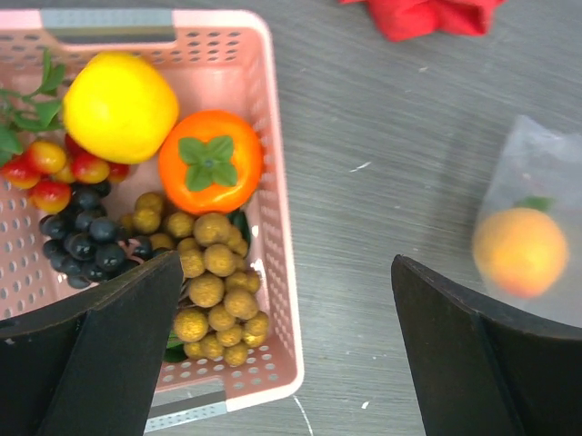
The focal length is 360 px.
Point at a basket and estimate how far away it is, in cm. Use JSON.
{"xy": [213, 54], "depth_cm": 29.3}
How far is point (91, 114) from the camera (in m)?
0.240
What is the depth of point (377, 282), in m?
0.391
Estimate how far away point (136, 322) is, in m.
0.105
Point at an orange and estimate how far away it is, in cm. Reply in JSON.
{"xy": [520, 245], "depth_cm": 32.4}
